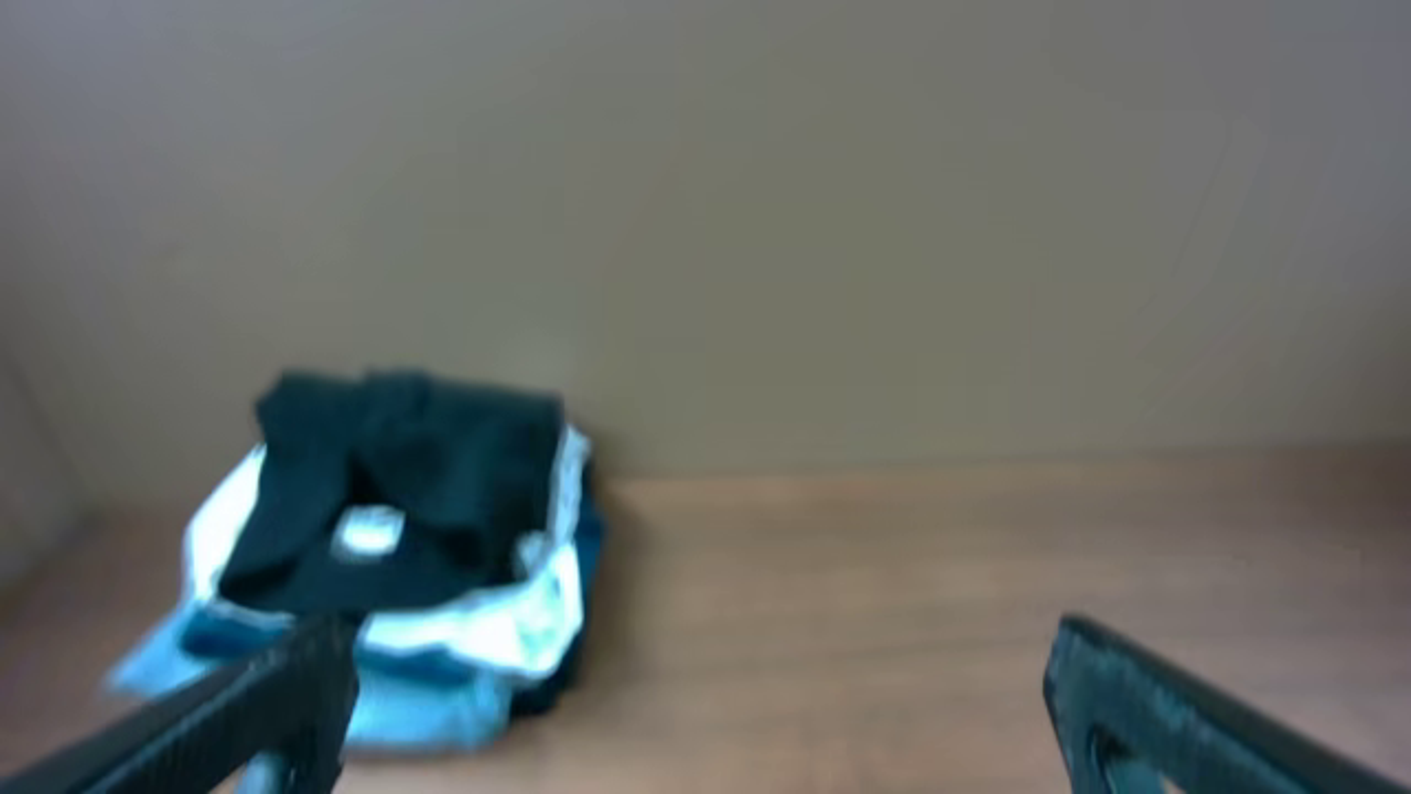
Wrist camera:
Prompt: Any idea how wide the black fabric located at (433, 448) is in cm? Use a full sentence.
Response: The real width of the black fabric located at (433, 448) is roughly 18.2 centimetres.

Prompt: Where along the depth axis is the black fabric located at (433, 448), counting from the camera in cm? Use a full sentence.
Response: Looking through the camera, the black fabric located at (433, 448) is about 45.2 centimetres away.

